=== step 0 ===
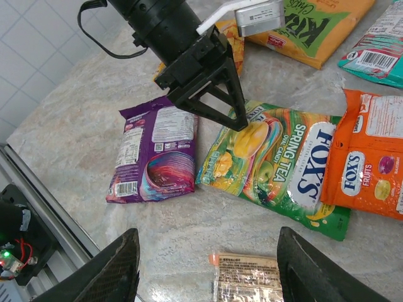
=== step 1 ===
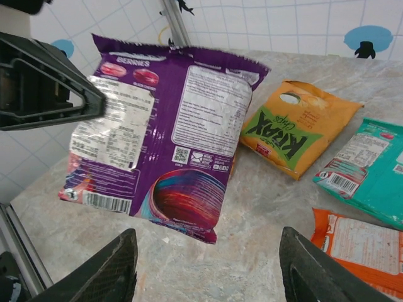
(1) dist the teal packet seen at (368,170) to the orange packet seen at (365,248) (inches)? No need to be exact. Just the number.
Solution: 4
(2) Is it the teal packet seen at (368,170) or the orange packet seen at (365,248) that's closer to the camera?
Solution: orange packet
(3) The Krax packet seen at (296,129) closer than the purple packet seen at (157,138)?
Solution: no
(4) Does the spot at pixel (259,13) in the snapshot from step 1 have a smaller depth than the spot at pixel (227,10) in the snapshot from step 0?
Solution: no
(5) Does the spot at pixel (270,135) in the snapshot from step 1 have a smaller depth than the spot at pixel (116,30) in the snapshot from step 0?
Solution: yes
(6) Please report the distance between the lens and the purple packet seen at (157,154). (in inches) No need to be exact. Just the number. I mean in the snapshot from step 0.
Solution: 13
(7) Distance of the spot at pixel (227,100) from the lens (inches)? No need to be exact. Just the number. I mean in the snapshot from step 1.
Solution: 7
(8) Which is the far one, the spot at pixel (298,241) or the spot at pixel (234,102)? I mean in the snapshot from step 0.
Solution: spot at pixel (234,102)
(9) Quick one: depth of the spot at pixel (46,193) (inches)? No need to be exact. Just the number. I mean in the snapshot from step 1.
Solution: 22
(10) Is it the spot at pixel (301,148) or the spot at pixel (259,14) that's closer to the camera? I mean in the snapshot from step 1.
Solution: spot at pixel (301,148)
